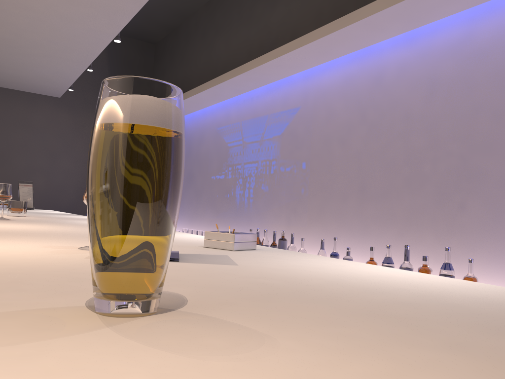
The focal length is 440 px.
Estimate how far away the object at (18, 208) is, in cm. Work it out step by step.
Opposite edges: (7, 208), (26, 208)
Actual size: about 13.2 cm
Size in pixels = 26 - 7 = 19 px
Depth = focal length * actual size / size in pixels = 440 * 13.2 / 19 = 305.7 cm
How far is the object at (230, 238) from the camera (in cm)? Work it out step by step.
Opposite edges: (204, 238), (256, 240)
Actual size: about 16.7 cm
Size in pixels = sqrt((256 - 204)^2 + (240 - 238)^2) = 52 px
Depth = focal length * actual size / size in pixels = 440 * 16.7 / 52 = 141.3 cm
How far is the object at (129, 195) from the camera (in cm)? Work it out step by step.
Opposite edges: (142, 76), (124, 314)
Actual size: about 26.7 cm
Size in pixels = sqrt((142 - 124)^2 + (314 - 76)^2) = 239 px
Depth = focal length * actual size / size in pixels = 440 * 26.7 / 239 = 49.2 cm
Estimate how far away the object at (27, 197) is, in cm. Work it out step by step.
Opposite edges: (26, 181), (27, 209)
Actual size: about 33.2 cm
Size in pixels = sqrt((27 - 26)^2 + (209 - 181)^2) = 28 px
Depth = focal length * actual size / size in pixels = 440 * 33.2 / 28 = 521.7 cm
